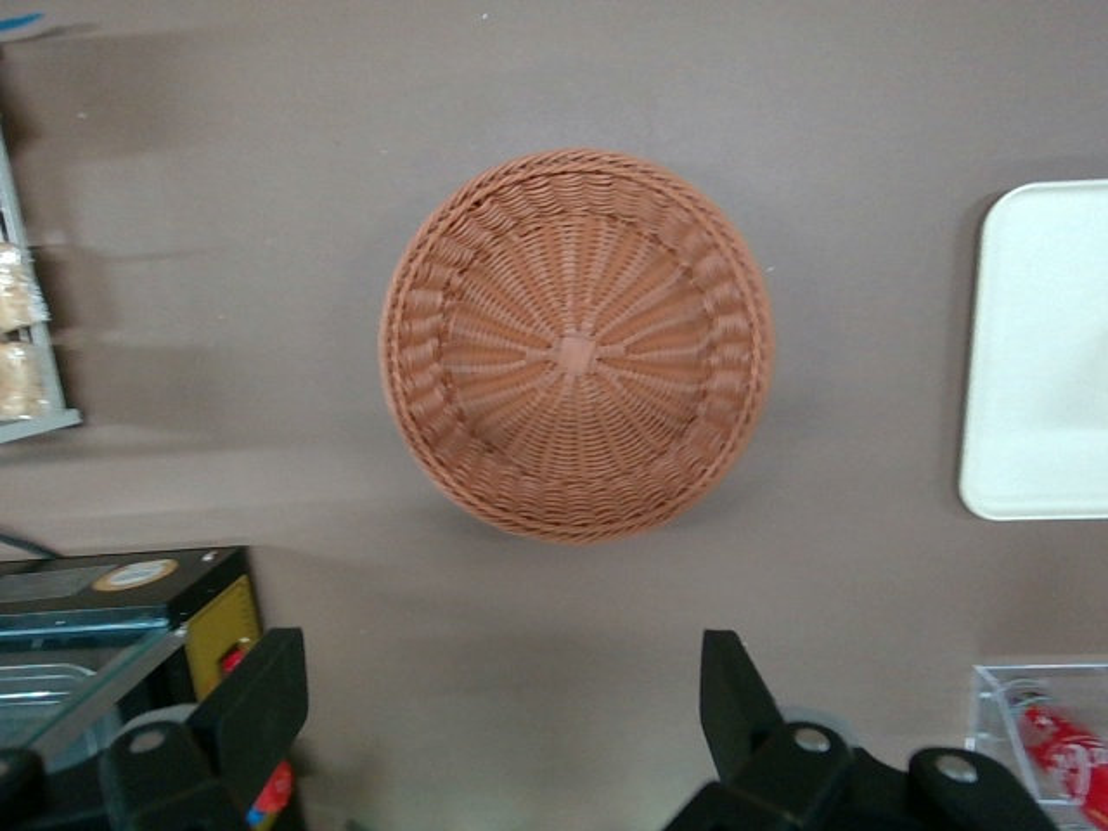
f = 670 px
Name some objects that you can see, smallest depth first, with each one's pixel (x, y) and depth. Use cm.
clear plastic container: [59, 696], 47.0 cm
black and yellow box: [90, 646], 49.8 cm
white plastic tray: [1036, 423], 54.2 cm
round wicker basket: [577, 345], 54.3 cm
clear plastic packet: [21, 302], 54.4 cm
clear plastic packet: [21, 388], 55.5 cm
clear plastic container: [1081, 689], 58.2 cm

